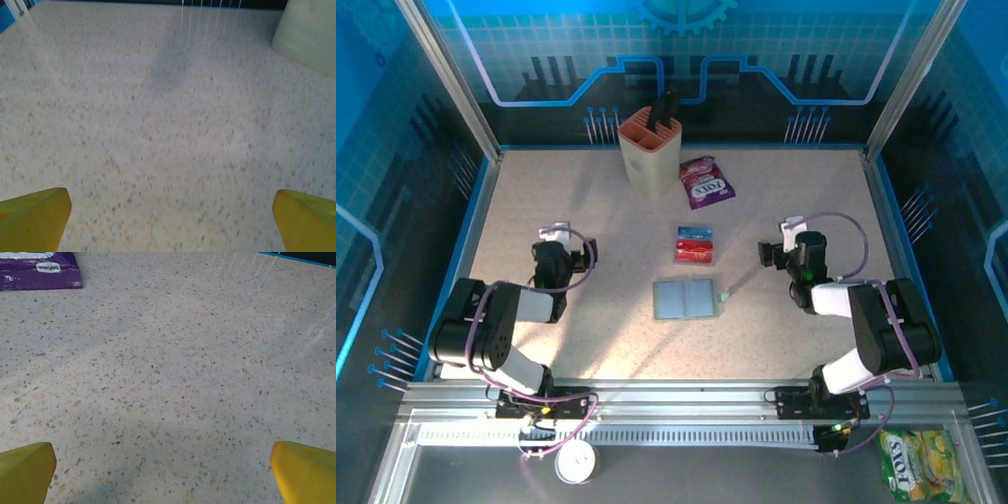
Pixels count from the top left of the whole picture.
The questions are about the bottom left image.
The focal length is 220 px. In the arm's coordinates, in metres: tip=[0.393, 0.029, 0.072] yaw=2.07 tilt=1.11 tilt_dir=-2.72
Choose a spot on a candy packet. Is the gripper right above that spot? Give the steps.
Candy packet: pixel (28, 262)
Spot straight below the gripper: (148, 481)
Gap right in the picture ≈ -0.135 m
Gap up in the picture ≈ 0.199 m
Picture right, in the arm's axes = (cos(yaw), sin(yaw)) = (cos(2.07), sin(2.07)) = (-0.479, 0.878)
Picture up, in the arm's axes = (-sin(yaw), cos(yaw)) = (-0.878, -0.479)
Move = gap right × picture right + gap up × picture up = -0.135 × (-0.479, 0.878) + 0.199 × (-0.878, -0.479) = (-0.110, -0.214) m
Target = tip + move = (0.393, 0.029) + (-0.110, -0.214) = (0.283, -0.185) m
Distance to move = √((-0.110)² + (-0.214)²) = 0.241 m
Lined up (within 0.02 m)? 0.241 ≥ 0.02, so no
